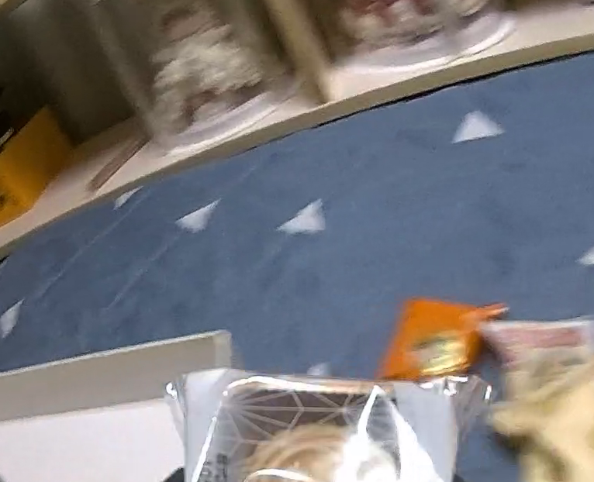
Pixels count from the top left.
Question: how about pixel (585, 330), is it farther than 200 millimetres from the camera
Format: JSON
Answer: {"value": true}

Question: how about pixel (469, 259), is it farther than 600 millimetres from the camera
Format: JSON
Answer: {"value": false}

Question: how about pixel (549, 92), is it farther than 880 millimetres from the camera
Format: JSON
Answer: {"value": false}

